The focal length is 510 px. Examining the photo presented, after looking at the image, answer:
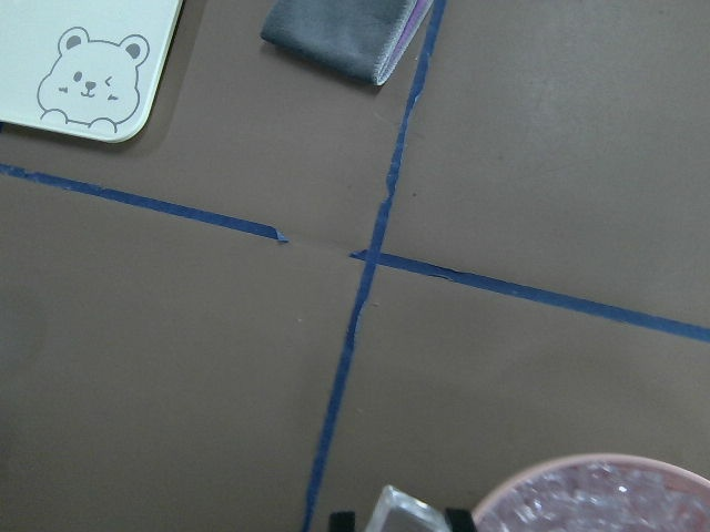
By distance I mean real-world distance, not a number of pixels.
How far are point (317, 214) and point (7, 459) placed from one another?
0.357 meters

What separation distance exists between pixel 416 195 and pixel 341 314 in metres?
0.118

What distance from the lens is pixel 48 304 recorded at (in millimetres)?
469

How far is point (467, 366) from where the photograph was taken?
16.15 inches

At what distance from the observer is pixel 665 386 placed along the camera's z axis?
38.7 centimetres

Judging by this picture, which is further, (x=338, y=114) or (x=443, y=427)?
(x=338, y=114)

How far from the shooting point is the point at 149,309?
0.454 m

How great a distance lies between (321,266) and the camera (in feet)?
1.429

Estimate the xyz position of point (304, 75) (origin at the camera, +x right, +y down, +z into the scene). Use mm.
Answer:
(-46, -167, 454)

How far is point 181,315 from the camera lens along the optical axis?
44.9 centimetres

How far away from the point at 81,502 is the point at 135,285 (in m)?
0.195

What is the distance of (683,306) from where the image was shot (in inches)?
15.39

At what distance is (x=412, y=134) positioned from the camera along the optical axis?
434 millimetres

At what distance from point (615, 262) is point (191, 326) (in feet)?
1.160

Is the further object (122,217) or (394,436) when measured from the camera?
(122,217)

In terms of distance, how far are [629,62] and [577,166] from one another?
3.75 inches

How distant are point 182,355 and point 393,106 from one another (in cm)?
28.1

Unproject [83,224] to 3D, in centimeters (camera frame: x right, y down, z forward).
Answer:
(-25.1, -3.7, 47.1)

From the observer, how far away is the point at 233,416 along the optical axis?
1.424 ft

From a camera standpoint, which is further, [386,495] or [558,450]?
[558,450]

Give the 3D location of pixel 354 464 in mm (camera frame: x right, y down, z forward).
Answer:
(-2, 163, 416)

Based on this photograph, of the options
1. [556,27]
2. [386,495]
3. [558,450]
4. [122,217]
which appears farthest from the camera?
[122,217]

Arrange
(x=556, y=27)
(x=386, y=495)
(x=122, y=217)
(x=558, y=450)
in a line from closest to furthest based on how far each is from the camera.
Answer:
(x=386, y=495) < (x=558, y=450) < (x=556, y=27) < (x=122, y=217)
